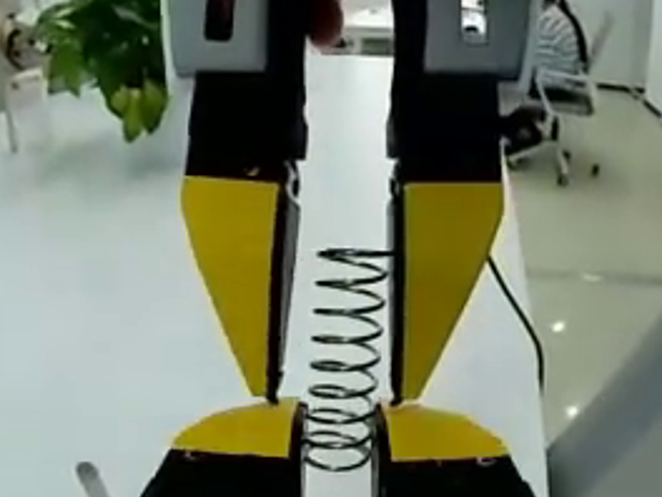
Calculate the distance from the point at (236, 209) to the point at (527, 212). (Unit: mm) 2573 millimeters.
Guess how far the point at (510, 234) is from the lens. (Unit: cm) 59.2 centimeters.
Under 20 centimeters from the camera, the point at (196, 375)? No.
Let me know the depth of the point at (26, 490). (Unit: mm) 276 millimeters.
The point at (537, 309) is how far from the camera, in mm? 1776 millimeters.
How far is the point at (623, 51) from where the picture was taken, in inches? 180.6 inches.
